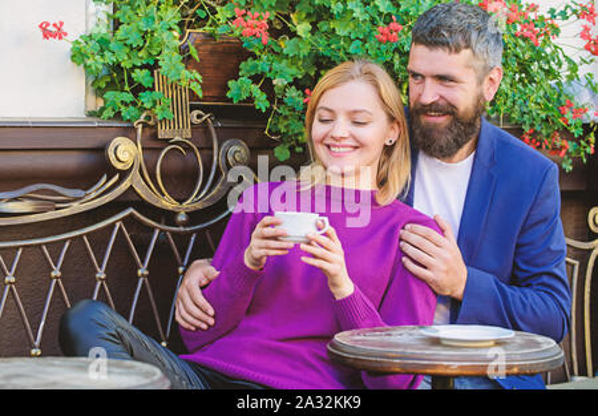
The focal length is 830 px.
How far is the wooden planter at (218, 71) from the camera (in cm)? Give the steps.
Endpoints: (206, 32), (206, 102)
Actual size ≈ 27.9 cm
Size in the image = 102 - 32 = 70 px
Distance from the camera = focal length · actual size / size in the image = 830 · 27.9 / 70 = 330.8 cm
